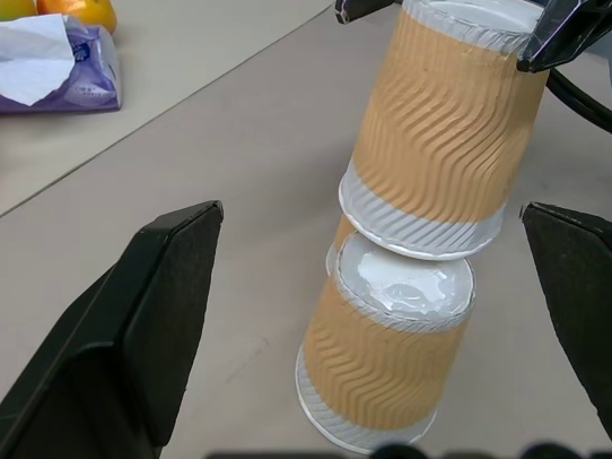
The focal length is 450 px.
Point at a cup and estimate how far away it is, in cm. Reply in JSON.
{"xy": [452, 109], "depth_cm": 13.3}
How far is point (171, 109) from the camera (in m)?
0.383
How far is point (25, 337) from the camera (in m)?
0.210
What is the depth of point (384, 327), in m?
0.153
